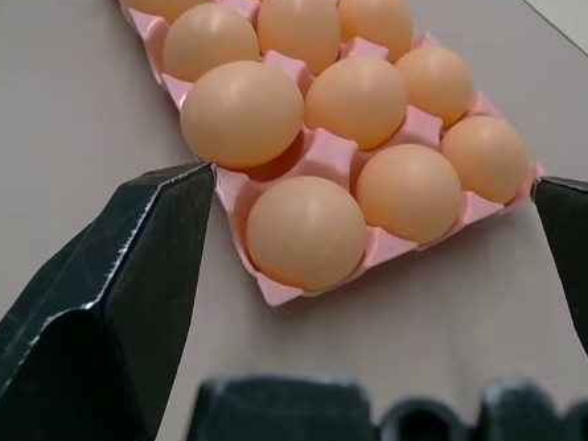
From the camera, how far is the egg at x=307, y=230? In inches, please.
6.7 inches
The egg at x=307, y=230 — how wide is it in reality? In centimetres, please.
4.0 centimetres
